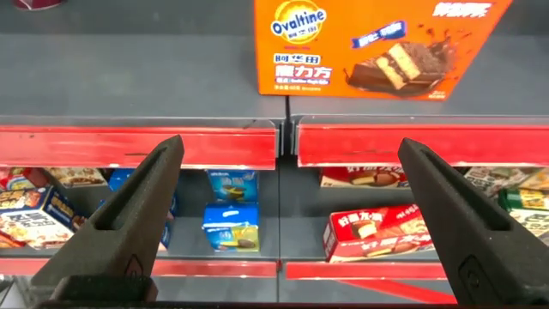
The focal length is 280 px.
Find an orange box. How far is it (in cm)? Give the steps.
Location: (369, 47)
Endpoints: (256, 50), (479, 50)
Size in pixels = 479 - 256 = 223 px
True size ~ 18.7 cm
Depth = focal length * true size / size in pixels = 280 * 18.7 / 223 = 23.5 cm
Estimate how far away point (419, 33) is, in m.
0.223
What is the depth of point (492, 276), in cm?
7.1
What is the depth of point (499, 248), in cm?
7.2
